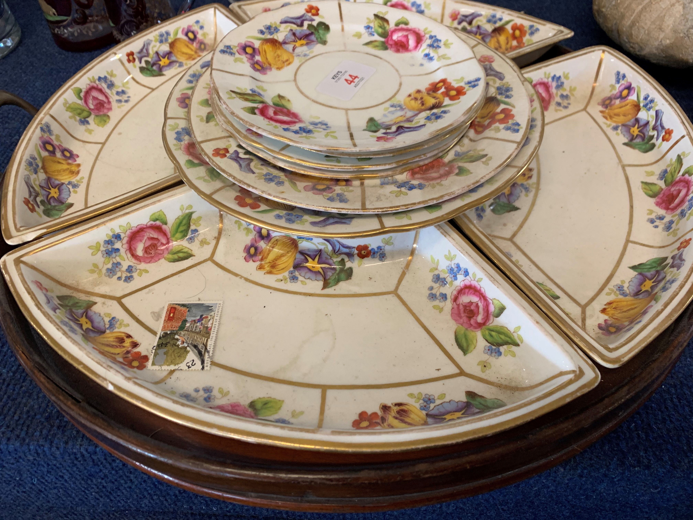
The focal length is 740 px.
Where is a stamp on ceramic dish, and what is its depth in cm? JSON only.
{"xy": [186, 336], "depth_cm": 40.5}
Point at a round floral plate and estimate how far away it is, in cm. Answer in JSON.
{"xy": [312, 218], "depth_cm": 41.7}
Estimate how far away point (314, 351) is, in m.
0.401
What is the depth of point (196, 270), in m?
0.437
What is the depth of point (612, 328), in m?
0.405
